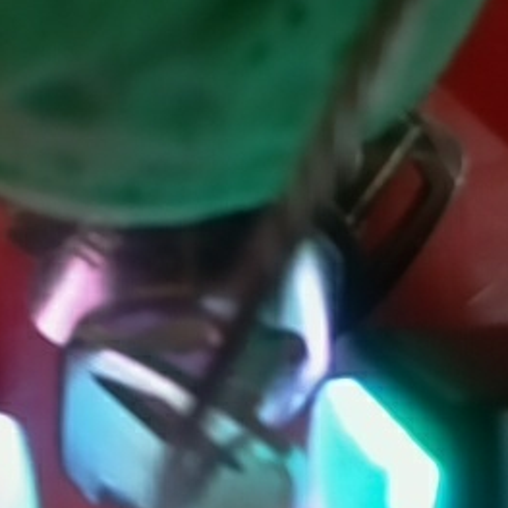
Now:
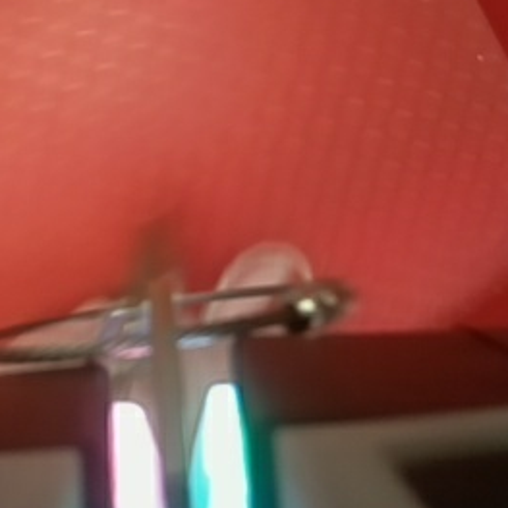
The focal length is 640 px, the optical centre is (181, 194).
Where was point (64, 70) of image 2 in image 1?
out of view
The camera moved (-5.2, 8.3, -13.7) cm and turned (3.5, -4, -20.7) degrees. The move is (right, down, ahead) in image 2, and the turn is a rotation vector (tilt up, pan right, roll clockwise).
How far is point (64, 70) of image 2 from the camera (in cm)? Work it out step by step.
In image 1: out of view, so can't triangulate
Estimated depth ≈ 19.2 cm
